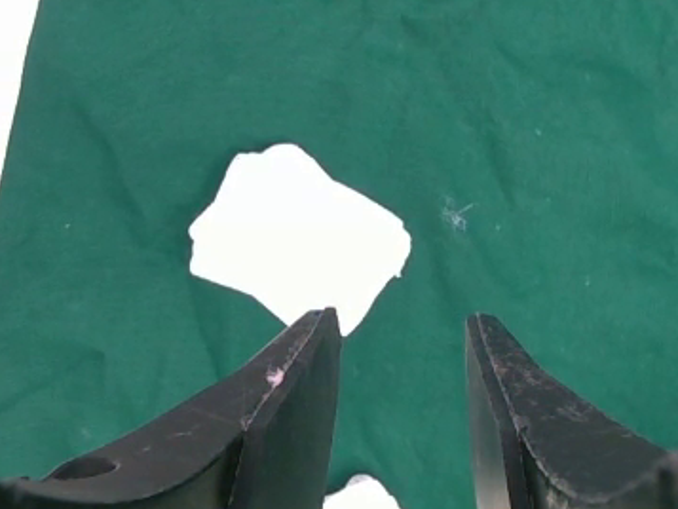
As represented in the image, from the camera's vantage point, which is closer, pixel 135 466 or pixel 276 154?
pixel 135 466

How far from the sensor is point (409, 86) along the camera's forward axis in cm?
27.3

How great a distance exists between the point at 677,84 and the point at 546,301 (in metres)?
0.103

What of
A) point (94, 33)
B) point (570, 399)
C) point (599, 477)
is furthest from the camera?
point (94, 33)

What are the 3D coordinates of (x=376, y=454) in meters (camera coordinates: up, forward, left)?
(-0.082, 0.305, -0.016)

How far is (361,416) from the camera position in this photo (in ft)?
0.983

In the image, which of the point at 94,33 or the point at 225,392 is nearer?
the point at 225,392

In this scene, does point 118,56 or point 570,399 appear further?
point 118,56

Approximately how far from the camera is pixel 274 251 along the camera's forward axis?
27.6cm

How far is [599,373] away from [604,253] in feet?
0.175

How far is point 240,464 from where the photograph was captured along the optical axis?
0.081 m

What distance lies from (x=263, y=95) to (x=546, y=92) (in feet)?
0.353

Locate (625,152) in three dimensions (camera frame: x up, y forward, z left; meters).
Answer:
(0.041, 0.290, -0.117)

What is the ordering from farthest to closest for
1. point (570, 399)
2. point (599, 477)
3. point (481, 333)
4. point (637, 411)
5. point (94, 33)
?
1. point (637, 411)
2. point (94, 33)
3. point (481, 333)
4. point (570, 399)
5. point (599, 477)

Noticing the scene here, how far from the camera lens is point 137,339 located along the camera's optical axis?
0.918 ft

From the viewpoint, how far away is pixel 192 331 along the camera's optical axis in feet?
0.926

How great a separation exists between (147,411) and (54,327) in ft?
0.148

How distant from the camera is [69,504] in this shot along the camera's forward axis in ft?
0.143

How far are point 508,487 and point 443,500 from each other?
0.257 meters

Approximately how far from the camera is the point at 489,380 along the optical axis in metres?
0.103

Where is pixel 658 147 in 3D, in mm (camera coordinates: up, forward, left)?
(44, 292, -131)

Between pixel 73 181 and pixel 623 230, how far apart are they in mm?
211

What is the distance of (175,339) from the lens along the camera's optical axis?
0.925 feet
